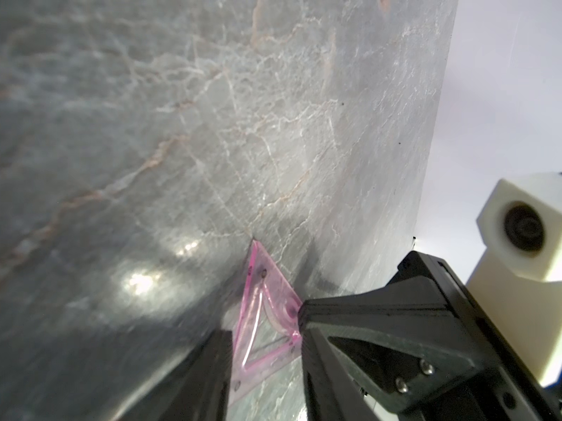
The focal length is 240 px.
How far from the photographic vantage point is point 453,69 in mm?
391

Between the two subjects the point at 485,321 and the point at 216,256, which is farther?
the point at 485,321

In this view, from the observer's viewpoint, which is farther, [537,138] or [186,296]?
[537,138]

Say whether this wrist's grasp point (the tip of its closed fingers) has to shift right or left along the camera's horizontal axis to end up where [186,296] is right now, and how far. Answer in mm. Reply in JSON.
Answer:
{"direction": "left", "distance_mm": 24}

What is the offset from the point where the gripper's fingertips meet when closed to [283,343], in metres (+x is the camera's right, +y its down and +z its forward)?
(0.009, 0.023, 0.043)

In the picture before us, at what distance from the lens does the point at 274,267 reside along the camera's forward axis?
0.115 m

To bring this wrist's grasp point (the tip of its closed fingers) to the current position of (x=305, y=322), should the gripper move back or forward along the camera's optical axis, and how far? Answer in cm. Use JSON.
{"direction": "forward", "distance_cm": 2.2}

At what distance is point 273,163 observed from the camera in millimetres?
98

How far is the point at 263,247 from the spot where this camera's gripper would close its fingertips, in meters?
0.035

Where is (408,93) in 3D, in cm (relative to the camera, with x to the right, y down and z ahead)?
(12.5, -10.9, 24.3)

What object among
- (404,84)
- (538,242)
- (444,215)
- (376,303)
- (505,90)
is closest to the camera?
(538,242)

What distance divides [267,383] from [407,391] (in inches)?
2.83

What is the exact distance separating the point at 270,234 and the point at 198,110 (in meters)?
0.059

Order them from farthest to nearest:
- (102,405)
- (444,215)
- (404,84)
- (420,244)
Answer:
(420,244) > (444,215) > (404,84) > (102,405)

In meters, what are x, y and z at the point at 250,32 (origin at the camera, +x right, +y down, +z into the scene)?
(-0.010, -0.054, 0.075)

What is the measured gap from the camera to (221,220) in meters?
0.082

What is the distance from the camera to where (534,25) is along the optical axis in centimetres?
33.7

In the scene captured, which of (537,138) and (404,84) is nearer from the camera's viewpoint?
(404,84)

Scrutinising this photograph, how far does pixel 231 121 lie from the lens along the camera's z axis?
0.076m

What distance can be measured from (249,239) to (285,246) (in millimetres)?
28

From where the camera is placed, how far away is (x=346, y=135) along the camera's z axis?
0.489ft

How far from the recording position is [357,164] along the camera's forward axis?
0.175 meters

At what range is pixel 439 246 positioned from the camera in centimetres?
53.6

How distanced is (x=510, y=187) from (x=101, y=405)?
152 mm

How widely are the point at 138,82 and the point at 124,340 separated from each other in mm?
64

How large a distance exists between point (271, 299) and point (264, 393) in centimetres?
6.1

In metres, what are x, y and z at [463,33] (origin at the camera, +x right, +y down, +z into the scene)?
(0.266, -0.244, 0.368)
